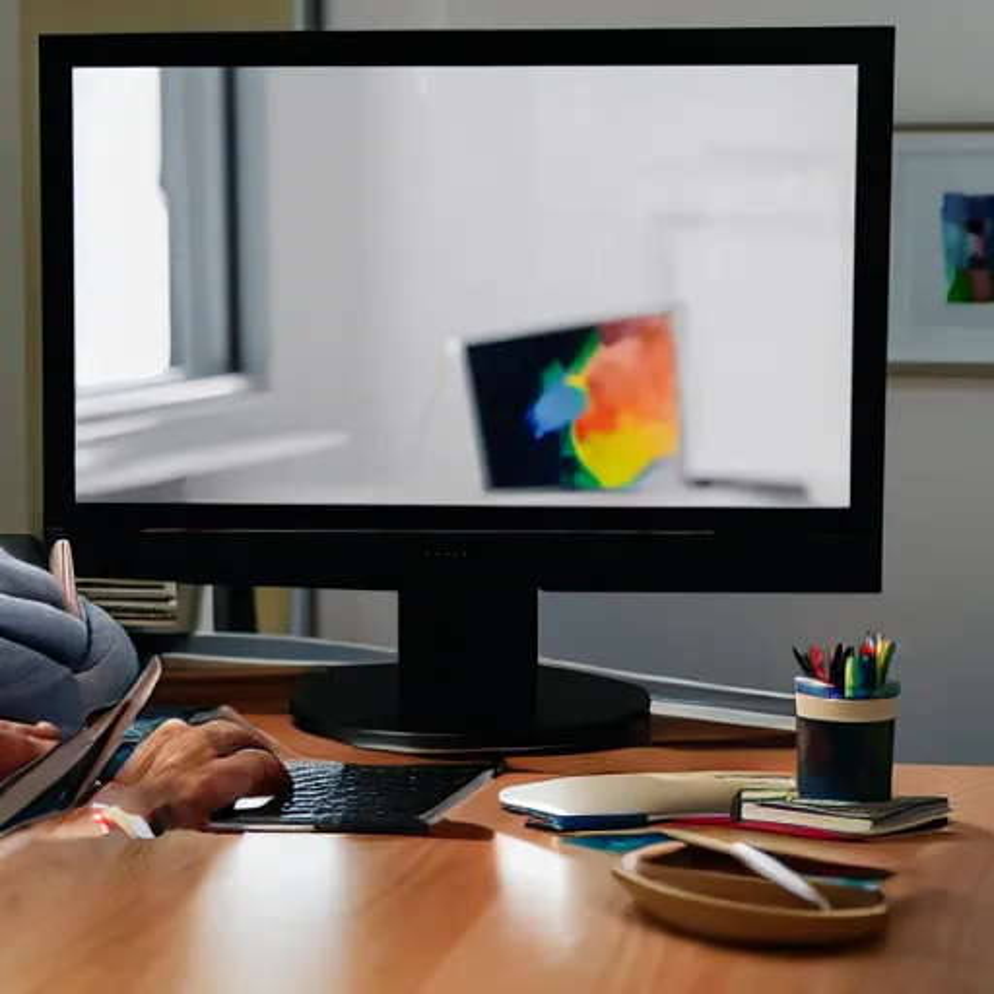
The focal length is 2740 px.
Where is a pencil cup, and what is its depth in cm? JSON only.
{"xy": [845, 748], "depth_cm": 163.8}
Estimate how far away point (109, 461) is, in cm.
193.4
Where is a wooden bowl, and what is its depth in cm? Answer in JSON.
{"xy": [746, 905], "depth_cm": 139.9}
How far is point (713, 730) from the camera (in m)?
1.910
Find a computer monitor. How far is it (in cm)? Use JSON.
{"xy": [466, 336], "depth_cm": 190.7}
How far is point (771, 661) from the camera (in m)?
2.434
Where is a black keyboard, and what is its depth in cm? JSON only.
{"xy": [365, 796], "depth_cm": 165.7}
